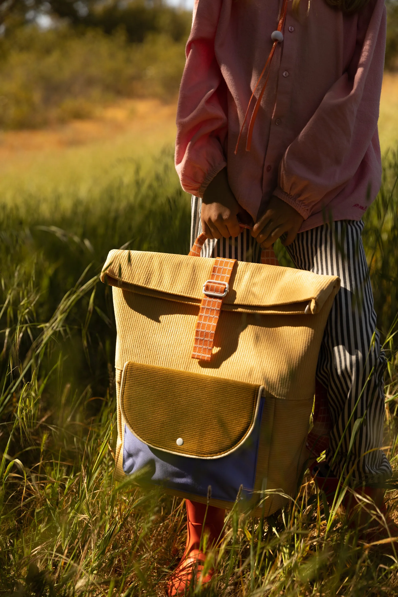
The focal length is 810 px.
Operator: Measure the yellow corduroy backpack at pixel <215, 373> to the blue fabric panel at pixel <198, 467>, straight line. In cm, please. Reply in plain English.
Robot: The direct distance between the yellow corduroy backpack at pixel <215, 373> and the blue fabric panel at pixel <198, 467> works out to 14.1 centimeters.
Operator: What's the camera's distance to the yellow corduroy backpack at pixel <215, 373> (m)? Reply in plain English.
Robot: In camera coordinates, the yellow corduroy backpack at pixel <215, 373> has a depth of 1.202 meters.
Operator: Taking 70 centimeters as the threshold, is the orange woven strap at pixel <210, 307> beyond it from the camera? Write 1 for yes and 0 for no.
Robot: 1
